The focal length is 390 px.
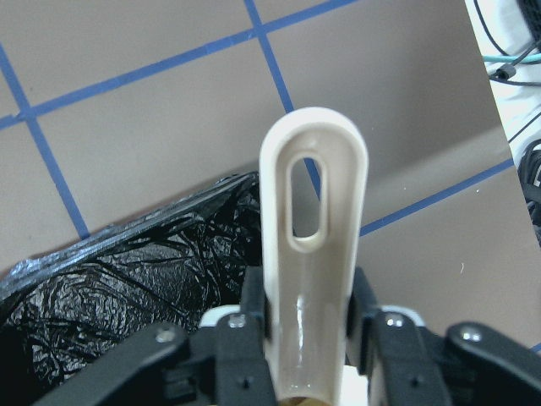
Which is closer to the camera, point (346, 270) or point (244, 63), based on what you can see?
point (346, 270)

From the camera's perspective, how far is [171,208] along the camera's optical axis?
38.5cm

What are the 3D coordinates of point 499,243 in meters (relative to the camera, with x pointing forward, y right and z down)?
(0.462, 0.267, 0.049)

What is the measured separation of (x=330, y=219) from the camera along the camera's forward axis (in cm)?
13.8

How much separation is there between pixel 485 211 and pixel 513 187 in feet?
0.153

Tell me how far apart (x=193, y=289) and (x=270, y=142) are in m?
0.303

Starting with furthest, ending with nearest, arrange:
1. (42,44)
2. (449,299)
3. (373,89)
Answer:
1. (449,299)
2. (373,89)
3. (42,44)

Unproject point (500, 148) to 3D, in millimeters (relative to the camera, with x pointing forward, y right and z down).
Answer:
(458, 265, -63)

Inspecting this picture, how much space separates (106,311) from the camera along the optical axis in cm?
37.5

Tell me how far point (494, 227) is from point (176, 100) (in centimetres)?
38.6

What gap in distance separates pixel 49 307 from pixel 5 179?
125 millimetres

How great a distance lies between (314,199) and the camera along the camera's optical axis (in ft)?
1.367

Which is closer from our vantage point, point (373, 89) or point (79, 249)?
point (79, 249)

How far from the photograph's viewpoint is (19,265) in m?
0.364

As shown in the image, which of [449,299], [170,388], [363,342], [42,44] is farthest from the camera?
[449,299]

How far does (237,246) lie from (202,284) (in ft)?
0.168

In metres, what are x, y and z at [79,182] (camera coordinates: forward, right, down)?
(0.372, -0.186, -0.019)

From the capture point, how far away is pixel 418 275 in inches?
17.50

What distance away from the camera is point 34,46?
0.361 m

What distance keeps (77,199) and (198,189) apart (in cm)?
11.4

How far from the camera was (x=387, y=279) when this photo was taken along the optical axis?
0.437 meters

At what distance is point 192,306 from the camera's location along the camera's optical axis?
39.1 cm

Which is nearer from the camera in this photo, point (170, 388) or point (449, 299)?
point (170, 388)
